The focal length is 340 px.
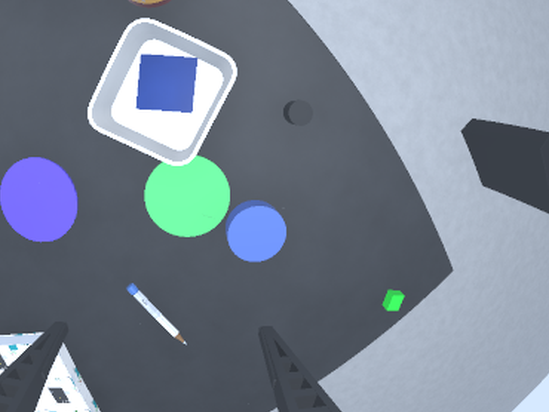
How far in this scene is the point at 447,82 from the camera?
136.6cm

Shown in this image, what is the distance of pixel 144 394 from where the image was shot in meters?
0.398

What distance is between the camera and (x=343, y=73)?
1.099ft

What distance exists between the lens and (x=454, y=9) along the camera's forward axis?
50.27 inches

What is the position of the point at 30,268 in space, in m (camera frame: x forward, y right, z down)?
(0.308, -0.278, 0.072)

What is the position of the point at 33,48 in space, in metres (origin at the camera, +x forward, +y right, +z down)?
(0.246, -0.229, -0.165)

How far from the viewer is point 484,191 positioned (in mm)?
1603

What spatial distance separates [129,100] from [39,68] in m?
0.104

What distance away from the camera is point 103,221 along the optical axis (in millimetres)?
316

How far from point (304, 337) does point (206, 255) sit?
0.593 ft

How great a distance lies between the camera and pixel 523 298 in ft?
6.706

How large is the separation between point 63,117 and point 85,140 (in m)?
0.033

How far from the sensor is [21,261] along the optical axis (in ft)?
0.992

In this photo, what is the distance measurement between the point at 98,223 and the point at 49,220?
0.056 meters

